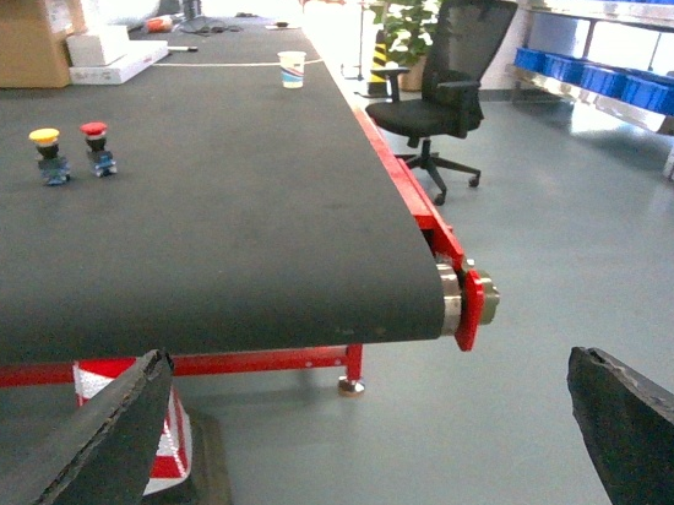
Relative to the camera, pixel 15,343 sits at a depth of 49cm.
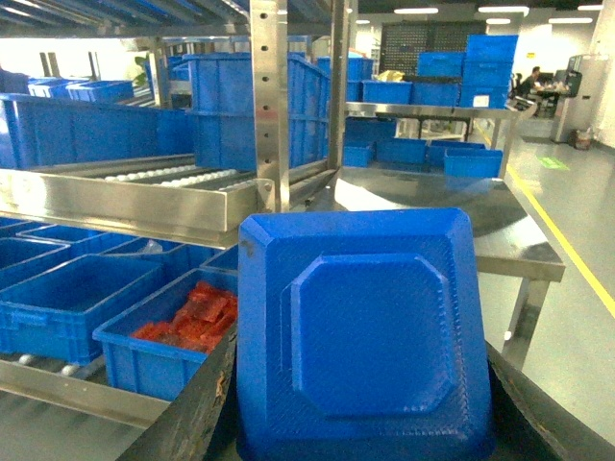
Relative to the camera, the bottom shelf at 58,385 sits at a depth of 99cm.
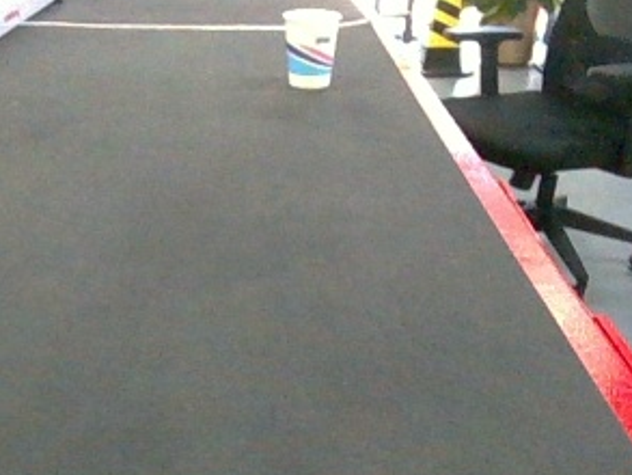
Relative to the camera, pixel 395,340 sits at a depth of 58cm.
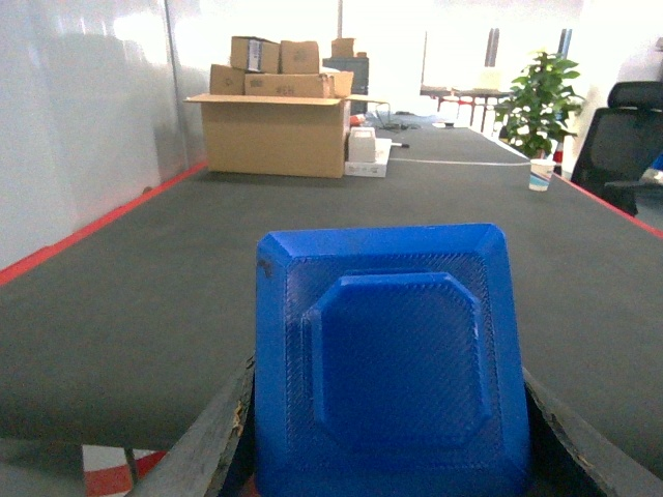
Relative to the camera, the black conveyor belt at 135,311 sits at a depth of 63cm.
